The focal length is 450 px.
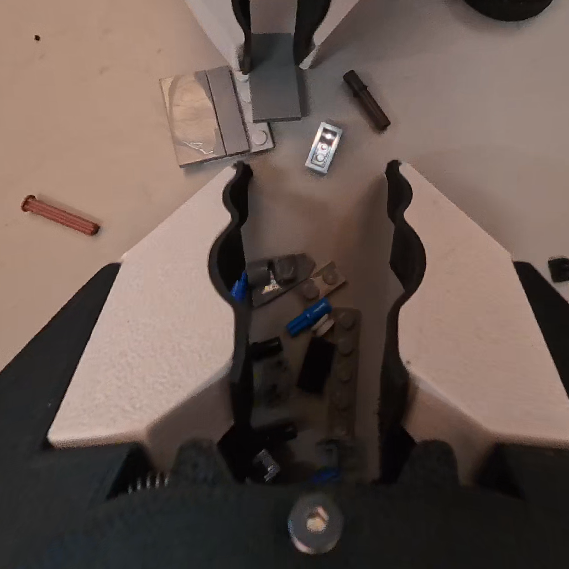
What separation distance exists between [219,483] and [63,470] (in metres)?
0.021

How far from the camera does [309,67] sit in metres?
0.152

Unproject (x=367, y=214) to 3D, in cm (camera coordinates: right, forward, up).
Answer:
(3.0, 15.1, 2.6)

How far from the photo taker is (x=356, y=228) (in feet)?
0.496

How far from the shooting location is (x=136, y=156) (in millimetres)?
152

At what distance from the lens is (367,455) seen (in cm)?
15.0

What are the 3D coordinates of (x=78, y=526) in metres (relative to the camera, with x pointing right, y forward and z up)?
(-0.022, 0.056, -0.025)

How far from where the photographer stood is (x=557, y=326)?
3.01 inches

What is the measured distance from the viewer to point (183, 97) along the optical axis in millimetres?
149

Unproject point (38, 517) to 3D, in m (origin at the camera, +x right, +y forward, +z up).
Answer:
(-0.029, 0.061, -0.027)

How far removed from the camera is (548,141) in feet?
0.496

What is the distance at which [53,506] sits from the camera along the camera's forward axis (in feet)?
0.203

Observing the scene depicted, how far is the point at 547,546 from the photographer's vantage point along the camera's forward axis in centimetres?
5.0
